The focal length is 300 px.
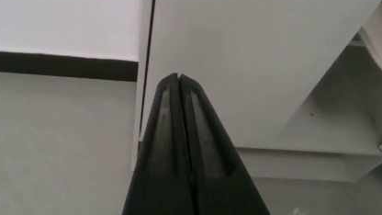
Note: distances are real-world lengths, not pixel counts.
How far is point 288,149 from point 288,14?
1.034 feet

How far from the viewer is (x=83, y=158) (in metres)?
0.637

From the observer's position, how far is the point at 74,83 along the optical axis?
73.3cm

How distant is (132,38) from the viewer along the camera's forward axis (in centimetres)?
67.8

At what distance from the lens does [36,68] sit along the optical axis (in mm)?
711

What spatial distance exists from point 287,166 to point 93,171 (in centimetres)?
44.5

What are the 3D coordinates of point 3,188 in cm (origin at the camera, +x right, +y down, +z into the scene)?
(-37.9, 16.5, 56.4)

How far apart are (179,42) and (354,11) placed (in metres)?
0.202

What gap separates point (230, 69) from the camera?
1.363 ft

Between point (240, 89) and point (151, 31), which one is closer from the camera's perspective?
point (151, 31)

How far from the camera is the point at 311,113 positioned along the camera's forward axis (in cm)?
64.4

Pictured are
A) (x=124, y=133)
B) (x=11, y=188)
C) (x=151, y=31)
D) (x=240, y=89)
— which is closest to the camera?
(x=151, y=31)

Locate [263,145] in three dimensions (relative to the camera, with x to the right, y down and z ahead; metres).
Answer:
(0.136, 0.071, 0.591)

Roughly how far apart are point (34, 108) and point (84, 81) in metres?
0.141

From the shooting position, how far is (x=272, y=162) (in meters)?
0.726

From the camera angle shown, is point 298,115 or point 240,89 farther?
point 298,115

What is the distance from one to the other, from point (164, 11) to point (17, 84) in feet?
1.801

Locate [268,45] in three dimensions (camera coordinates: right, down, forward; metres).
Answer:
(0.096, -0.079, 0.388)

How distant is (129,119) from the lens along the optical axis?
2.317 feet

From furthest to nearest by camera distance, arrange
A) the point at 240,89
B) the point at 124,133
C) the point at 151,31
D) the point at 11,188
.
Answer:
the point at 124,133
the point at 11,188
the point at 240,89
the point at 151,31

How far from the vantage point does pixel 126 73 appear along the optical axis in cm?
74.7

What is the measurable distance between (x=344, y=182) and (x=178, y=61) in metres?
0.575

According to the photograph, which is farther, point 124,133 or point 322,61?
point 124,133
